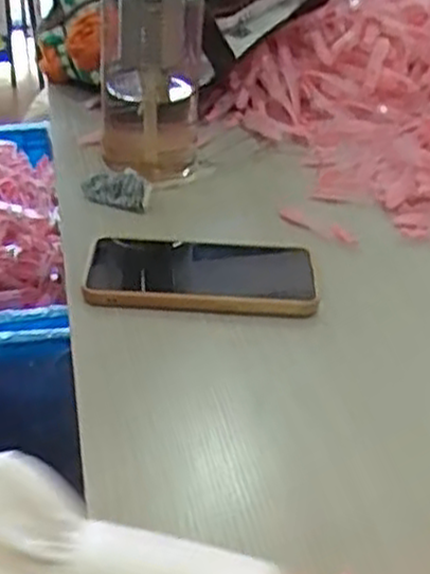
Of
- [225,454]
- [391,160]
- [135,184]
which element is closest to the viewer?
[225,454]

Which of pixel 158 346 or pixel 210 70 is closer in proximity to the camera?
pixel 158 346

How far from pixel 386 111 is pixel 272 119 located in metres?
0.110

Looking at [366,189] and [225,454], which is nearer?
[225,454]

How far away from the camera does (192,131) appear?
690 millimetres

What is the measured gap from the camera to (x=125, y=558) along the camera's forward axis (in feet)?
0.906

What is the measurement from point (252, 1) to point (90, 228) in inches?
13.28

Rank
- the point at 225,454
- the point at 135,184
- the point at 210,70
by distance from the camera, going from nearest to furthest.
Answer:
the point at 225,454
the point at 135,184
the point at 210,70

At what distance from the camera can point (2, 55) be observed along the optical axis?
273.5 cm

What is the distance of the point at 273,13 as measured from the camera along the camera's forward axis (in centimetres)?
82.7

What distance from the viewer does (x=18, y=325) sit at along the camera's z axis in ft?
3.414

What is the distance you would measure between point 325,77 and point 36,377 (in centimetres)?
51.7

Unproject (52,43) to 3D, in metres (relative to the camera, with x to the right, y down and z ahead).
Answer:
(-0.168, -0.250, 0.836)

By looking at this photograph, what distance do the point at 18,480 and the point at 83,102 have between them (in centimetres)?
58.3

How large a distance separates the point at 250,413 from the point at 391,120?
390 millimetres

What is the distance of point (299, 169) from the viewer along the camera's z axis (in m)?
0.714

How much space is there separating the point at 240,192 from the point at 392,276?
14.6 centimetres

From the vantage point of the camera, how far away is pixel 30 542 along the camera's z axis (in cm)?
27.1

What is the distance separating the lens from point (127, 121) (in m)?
0.663

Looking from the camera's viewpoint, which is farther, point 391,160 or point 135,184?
point 391,160

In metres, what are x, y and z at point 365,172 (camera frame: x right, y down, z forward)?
(0.130, -0.099, 0.708)

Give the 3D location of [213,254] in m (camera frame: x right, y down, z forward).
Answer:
(-0.001, -0.023, 0.575)

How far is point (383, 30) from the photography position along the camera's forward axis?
2.791 ft
